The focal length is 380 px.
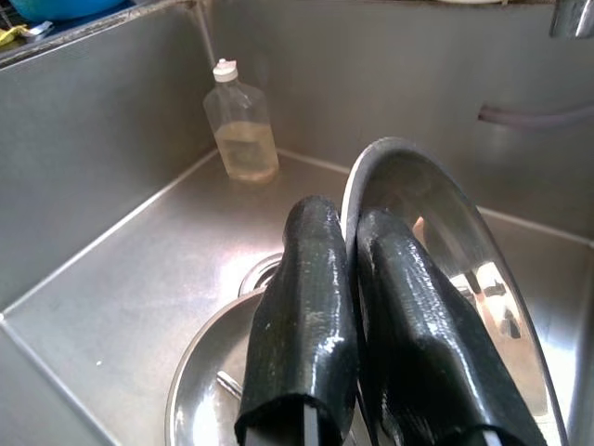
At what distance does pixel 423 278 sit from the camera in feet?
0.213

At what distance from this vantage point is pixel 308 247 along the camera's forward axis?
0.070m

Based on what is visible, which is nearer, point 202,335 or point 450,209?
point 450,209

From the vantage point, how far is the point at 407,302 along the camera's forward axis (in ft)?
0.201

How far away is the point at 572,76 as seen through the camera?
1.008ft

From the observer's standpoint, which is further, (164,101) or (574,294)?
(164,101)

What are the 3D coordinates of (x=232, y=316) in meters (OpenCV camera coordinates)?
(-0.054, 0.085, 0.311)

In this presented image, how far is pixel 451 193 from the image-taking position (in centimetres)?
19.2

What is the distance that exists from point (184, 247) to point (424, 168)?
35.9 centimetres

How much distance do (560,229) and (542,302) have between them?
0.093m

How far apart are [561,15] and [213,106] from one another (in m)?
0.376

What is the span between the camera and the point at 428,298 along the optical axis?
6.1cm

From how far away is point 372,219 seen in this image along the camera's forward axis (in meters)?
0.087

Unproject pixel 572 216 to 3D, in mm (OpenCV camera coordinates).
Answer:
(280, 1, 374)

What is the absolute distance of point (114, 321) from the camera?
1.307ft

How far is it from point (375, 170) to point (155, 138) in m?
0.450

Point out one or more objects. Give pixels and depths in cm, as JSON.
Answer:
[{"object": "shiny steel lid", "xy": [445, 252], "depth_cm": 19.9}]

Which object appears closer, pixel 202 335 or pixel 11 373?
pixel 202 335
